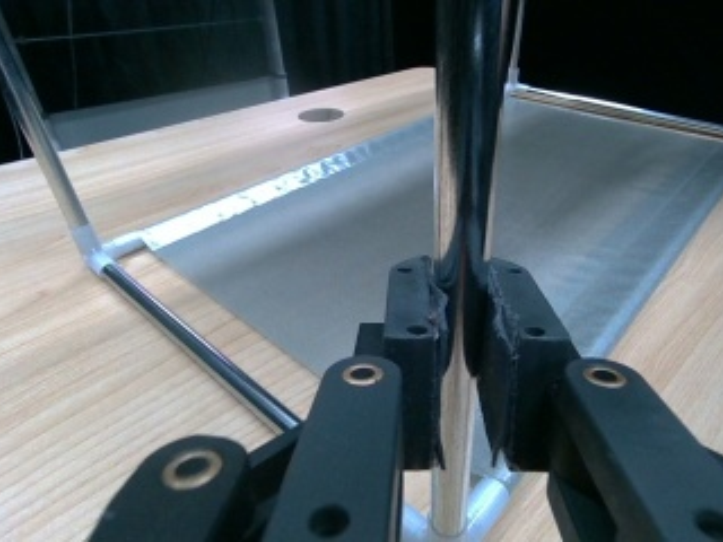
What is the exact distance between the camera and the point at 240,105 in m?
1.77

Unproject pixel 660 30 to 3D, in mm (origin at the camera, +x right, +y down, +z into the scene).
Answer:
(470, -379, 725)

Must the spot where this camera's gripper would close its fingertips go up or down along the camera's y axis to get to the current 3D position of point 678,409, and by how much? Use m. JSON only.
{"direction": "down", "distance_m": 0.049}

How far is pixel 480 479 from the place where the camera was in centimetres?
16.9

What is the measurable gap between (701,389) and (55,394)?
27.8 centimetres

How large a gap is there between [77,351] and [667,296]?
0.30m

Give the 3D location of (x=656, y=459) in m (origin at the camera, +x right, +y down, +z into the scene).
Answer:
(0.033, 0.021, 0.052)

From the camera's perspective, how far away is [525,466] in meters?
0.08

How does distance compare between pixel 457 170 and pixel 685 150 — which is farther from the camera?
pixel 685 150

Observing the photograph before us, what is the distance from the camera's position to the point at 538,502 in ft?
0.54

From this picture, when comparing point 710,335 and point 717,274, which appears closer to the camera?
point 710,335

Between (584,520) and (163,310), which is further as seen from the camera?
(163,310)

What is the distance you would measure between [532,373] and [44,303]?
0.28 m

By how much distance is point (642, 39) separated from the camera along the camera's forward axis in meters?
0.76

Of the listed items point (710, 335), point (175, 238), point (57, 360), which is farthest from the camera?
point (175, 238)

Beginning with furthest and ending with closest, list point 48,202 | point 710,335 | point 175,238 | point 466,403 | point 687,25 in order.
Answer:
point 687,25 → point 48,202 → point 175,238 → point 710,335 → point 466,403

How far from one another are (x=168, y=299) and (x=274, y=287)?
0.186ft

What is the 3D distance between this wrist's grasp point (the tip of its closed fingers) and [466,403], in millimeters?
24

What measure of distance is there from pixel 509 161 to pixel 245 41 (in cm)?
157.9

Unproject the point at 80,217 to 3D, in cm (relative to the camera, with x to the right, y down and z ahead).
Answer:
(-15.4, -2.9, 28.5)

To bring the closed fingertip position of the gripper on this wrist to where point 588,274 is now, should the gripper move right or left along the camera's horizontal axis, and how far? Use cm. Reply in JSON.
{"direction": "right", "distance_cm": 10.9}

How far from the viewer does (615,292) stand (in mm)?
255

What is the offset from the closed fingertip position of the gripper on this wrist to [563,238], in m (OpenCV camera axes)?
(0.109, -0.029, 0.190)

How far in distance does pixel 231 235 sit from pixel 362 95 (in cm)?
34.1

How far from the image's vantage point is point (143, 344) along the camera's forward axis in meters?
0.25

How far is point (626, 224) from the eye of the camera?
312 mm

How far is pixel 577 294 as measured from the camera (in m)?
0.25
